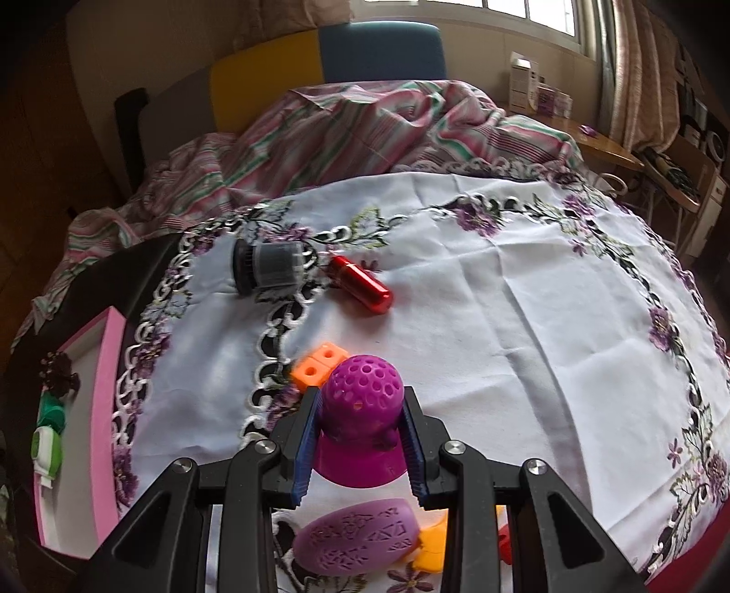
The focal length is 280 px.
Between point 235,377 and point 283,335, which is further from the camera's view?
point 283,335

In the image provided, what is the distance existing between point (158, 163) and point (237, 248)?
94.5cm

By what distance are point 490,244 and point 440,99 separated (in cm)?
39.8

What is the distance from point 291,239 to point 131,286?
0.966ft

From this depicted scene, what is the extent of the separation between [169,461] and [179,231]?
0.482 meters

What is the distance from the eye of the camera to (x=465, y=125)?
0.371 m

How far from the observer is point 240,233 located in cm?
34.8

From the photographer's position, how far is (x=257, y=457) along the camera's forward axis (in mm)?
69

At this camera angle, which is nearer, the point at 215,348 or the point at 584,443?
the point at 584,443

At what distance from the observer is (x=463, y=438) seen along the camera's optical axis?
0.169 metres

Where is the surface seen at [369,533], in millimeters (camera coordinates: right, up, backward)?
(6, -115, -117)

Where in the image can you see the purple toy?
[360,421]

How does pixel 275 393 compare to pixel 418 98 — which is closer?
pixel 275 393

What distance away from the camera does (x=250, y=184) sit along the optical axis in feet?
1.798

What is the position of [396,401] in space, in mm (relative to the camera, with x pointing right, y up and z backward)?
(13, -29, -96)

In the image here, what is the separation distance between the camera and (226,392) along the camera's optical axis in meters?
0.210

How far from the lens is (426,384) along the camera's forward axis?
19.8 cm

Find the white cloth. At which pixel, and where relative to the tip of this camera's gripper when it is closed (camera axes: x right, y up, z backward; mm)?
[524, 319], offset (146, 36, -89)

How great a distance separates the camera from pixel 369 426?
0.298ft
